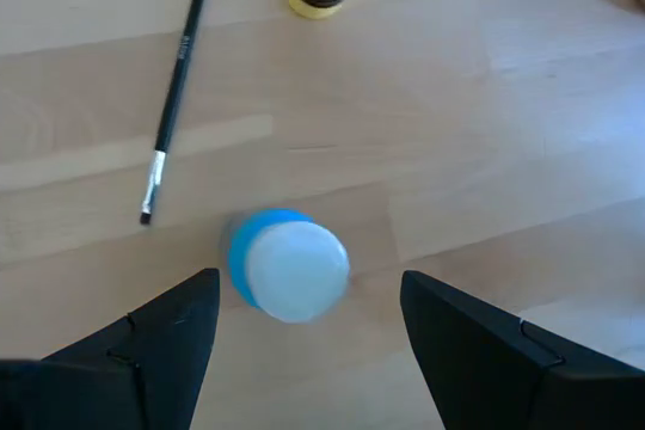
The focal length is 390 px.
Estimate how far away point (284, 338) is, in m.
0.202
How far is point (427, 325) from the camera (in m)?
0.090
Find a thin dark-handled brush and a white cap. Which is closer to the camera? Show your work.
Thin dark-handled brush: at (167, 105), depth ≈ 18.7 cm
White cap: at (298, 263), depth ≈ 10.1 cm
Depths: 10.1 < 18.7
Closer to the camera: white cap
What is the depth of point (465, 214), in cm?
22.1
